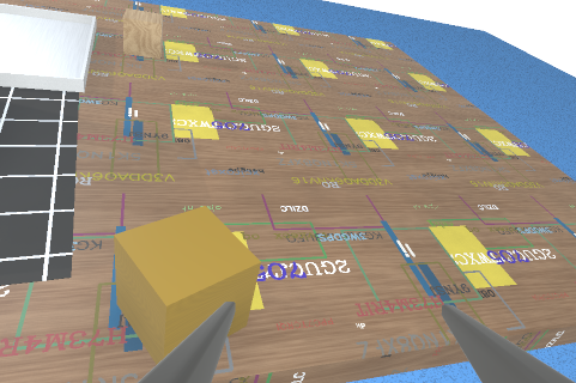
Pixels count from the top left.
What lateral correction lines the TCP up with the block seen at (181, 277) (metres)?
Probably 0.070m to the left.
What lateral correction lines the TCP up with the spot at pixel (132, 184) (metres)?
Probably 0.150m to the left.
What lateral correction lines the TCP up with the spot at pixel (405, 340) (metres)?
Probably 0.053m to the right.
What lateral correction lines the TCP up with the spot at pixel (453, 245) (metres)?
Probably 0.117m to the right.
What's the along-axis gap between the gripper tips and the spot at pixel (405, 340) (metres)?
Close to 0.132m.
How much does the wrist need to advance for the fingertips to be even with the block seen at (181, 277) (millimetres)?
Approximately 71mm.
